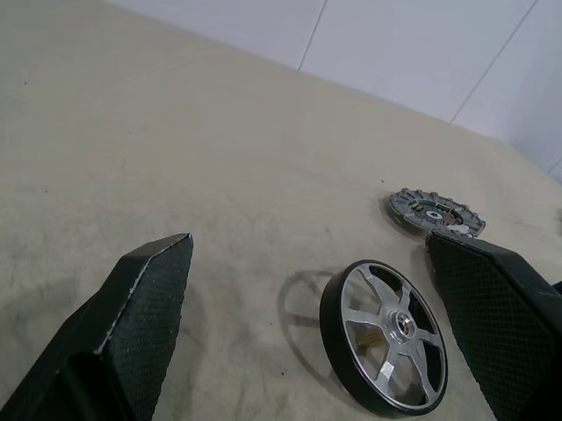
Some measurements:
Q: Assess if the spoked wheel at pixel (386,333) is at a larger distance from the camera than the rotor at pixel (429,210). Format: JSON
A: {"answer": false}
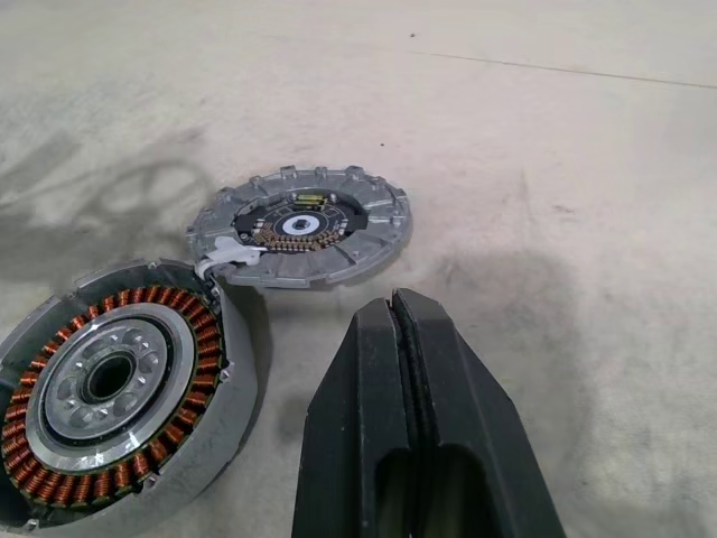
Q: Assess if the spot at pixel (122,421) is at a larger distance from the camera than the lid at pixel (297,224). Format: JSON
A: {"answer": false}
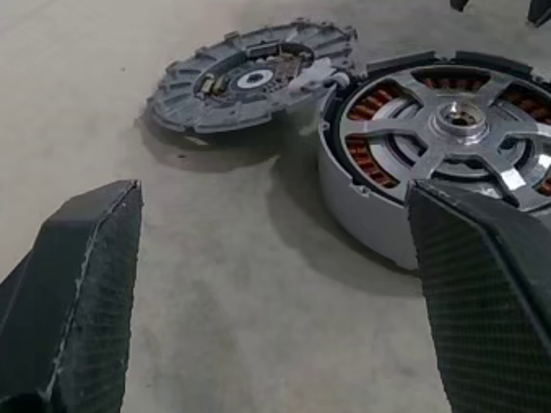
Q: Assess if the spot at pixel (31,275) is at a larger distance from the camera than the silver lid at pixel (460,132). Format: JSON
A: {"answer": false}
